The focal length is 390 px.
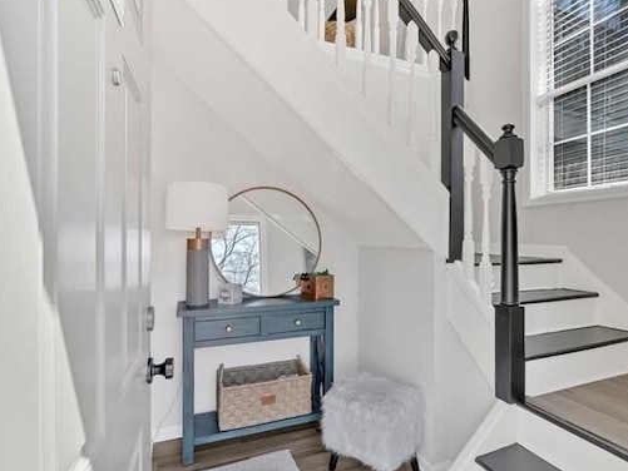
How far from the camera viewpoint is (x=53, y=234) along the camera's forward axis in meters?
0.44

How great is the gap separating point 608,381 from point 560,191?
1245 millimetres

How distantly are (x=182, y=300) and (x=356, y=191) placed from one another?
121 cm

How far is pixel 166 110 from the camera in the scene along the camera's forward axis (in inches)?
90.4

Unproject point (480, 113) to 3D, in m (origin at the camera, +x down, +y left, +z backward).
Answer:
(-0.97, -1.33, -3.00)

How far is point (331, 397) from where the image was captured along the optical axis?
1.93 meters

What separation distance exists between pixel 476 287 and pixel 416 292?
353mm

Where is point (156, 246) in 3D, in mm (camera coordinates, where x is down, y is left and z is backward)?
(62, 884, -2284)

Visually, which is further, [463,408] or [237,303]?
[237,303]

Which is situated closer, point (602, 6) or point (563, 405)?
point (563, 405)

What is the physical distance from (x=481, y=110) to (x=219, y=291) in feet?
7.83

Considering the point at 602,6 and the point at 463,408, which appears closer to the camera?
the point at 463,408

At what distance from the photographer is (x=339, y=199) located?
217 cm

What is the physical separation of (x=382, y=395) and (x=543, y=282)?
125 cm

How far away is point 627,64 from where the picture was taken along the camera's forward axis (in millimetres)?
2035

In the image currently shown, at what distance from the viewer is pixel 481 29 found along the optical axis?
2.99 metres

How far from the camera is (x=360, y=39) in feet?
6.92

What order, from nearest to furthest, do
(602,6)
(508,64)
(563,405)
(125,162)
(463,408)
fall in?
(125,162), (563,405), (463,408), (602,6), (508,64)

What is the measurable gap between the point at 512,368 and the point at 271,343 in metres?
1.48

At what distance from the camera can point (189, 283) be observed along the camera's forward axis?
217cm

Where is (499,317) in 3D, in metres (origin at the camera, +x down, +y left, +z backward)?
(0.33, -0.75, -1.51)

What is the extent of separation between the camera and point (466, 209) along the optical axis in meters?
1.82

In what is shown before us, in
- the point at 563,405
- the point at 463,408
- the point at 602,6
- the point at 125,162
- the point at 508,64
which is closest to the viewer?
the point at 125,162
